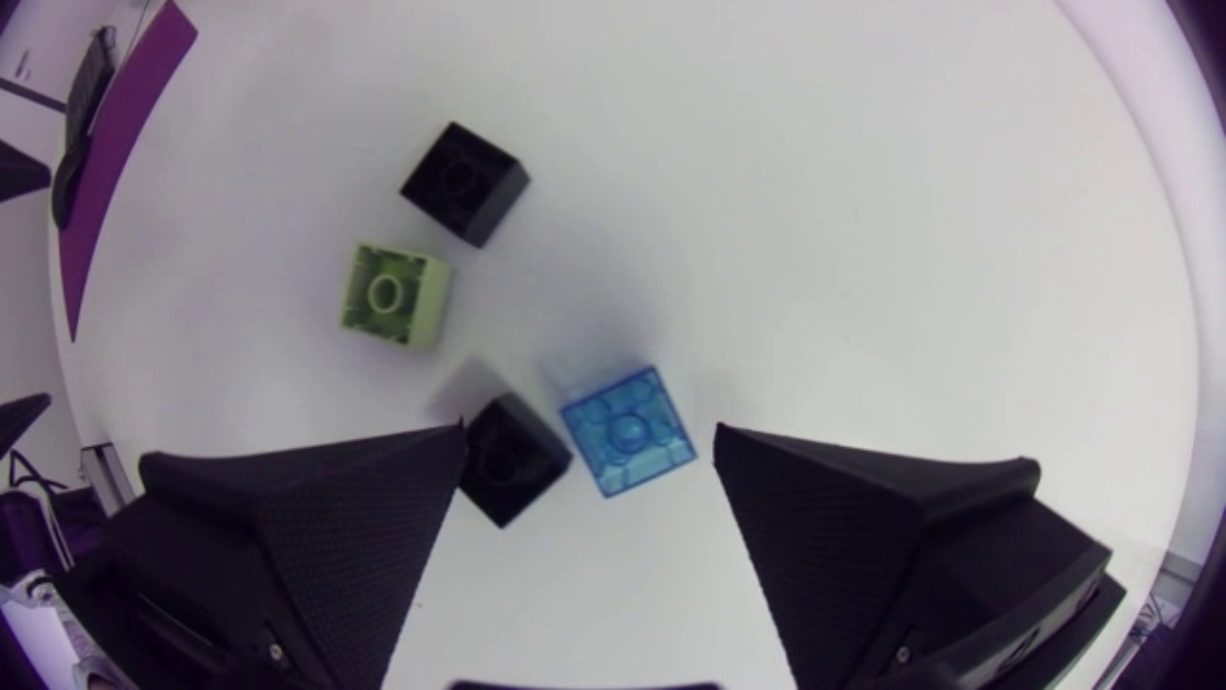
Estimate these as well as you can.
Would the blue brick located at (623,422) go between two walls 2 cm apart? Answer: No.
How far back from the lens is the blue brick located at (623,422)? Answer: About 13 cm.
